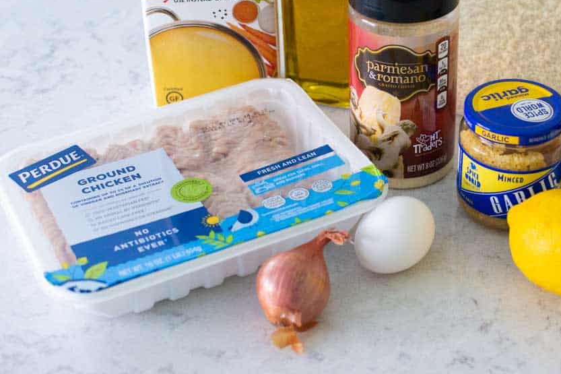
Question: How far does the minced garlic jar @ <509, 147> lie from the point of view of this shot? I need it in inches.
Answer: 33.7 inches

